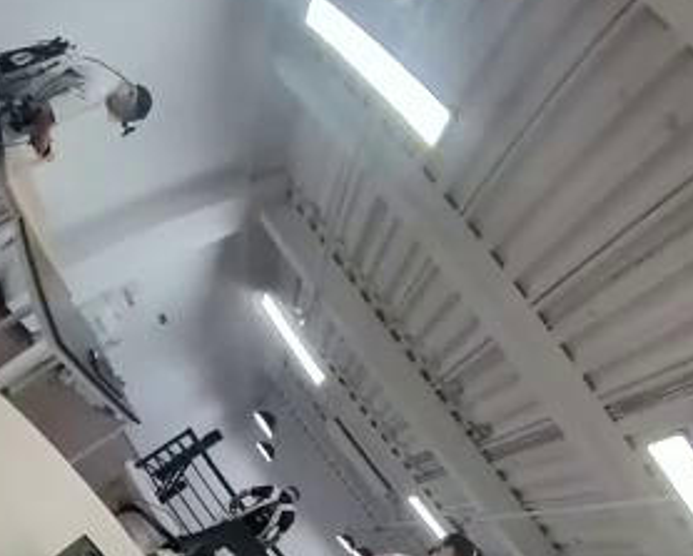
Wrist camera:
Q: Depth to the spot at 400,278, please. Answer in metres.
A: 3.166 metres.
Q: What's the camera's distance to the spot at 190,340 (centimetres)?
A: 482.3 centimetres.
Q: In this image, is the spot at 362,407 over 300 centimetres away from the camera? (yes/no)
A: Yes.
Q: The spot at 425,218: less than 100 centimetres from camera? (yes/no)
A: No.
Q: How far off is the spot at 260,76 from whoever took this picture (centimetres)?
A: 314.4 centimetres.
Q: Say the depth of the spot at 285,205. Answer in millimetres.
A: 4208 millimetres.
